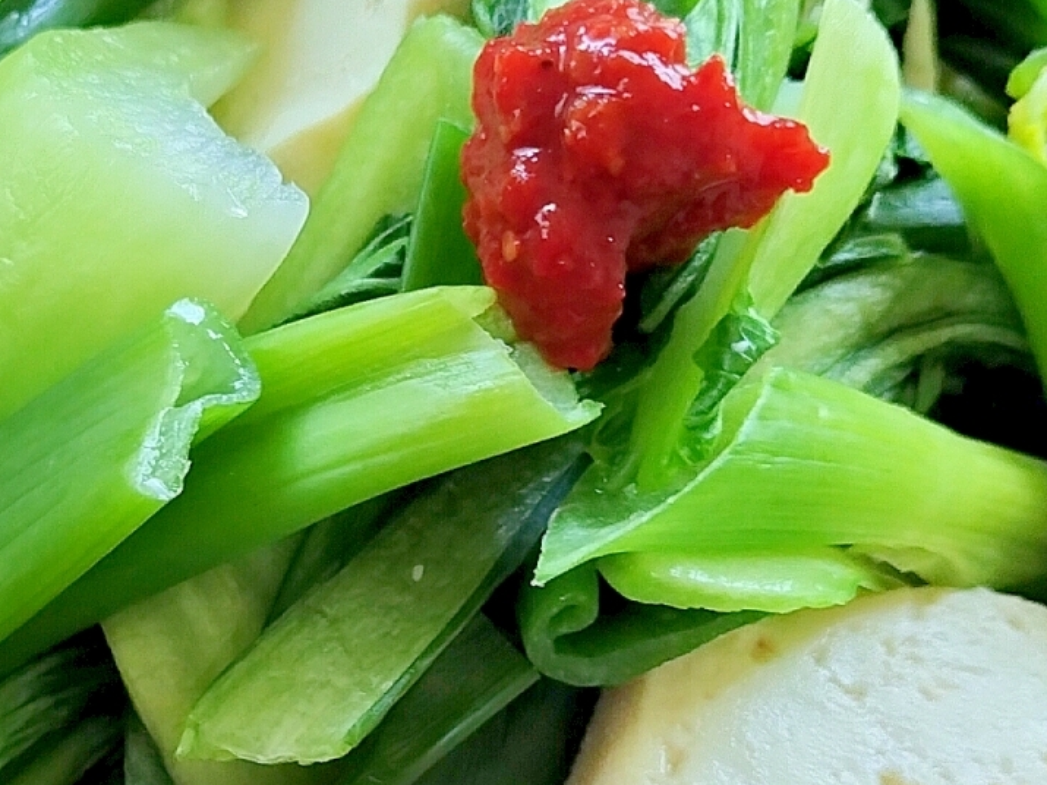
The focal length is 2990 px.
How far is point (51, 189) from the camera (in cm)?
26.4
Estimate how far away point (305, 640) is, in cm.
26.1
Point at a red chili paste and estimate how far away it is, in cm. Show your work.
Location: (609, 164)
Edge pixels: (498, 302), (712, 56)
Apparent size = sqrt((712 - 498)^2 + (302 - 56)^2) = 326 px
True size ≈ 2.7 cm
Depth = focal length * true size / apparent size = 2990 * 2.7 / 326 = 24.8 cm
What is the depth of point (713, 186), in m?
0.249
